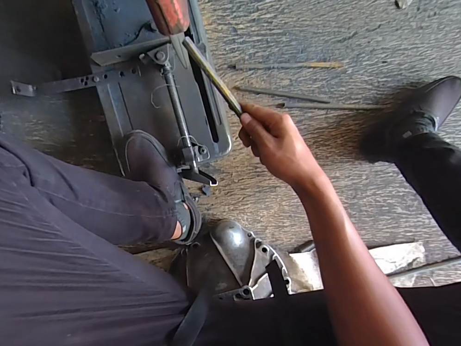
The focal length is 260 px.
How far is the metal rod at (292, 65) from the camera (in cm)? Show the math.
Edges: (228, 66), (342, 65)
True size ~ 27.4 cm
Size in pixels = sqrt((342 - 228)**2 + (66 - 65)**2) = 114 px
Distance from the camera = focal length * true size / size in pixels = 260 * 27.4 / 114 = 62.5 cm
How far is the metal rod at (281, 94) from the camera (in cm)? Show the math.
Edges: (232, 87), (330, 101)
True size ~ 23.9 cm
Size in pixels = sqrt((330 - 232)**2 + (101 - 87)**2) = 99 px
Distance from the camera = focal length * true size / size in pixels = 260 * 23.9 / 99 = 62.8 cm
